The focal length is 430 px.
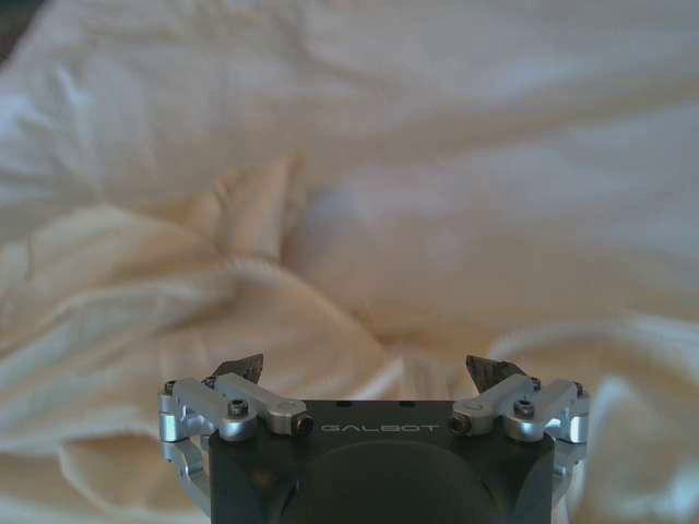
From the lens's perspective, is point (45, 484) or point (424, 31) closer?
point (45, 484)

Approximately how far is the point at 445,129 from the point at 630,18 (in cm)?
21.1

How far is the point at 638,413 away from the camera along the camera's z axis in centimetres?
20.3

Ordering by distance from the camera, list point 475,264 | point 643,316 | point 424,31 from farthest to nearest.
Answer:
point 424,31 → point 475,264 → point 643,316

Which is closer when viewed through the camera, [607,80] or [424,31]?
[607,80]

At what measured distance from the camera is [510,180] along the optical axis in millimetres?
338

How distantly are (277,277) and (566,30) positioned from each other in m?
0.370

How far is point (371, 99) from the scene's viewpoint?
1.419 ft

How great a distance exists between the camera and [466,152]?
36.5cm

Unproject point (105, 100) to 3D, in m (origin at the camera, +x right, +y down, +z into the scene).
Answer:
(-0.292, -0.202, 0.516)

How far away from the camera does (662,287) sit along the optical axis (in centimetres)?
26.3

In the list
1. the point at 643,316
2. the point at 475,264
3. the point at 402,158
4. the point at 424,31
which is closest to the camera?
the point at 643,316

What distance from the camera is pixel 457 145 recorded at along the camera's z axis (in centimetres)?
37.2

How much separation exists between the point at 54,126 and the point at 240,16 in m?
0.273

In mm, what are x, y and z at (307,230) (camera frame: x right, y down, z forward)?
(-32, -30, 362)

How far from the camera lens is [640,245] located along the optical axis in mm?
281

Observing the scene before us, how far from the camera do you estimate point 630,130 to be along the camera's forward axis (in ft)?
1.090

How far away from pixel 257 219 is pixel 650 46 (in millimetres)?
382

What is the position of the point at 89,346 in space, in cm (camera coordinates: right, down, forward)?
(-17.6, 5.5, 29.1)

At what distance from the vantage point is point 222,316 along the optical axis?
31.2 centimetres

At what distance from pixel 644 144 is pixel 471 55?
0.191 meters

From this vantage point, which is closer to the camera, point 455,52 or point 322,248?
point 322,248

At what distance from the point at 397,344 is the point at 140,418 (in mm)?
169
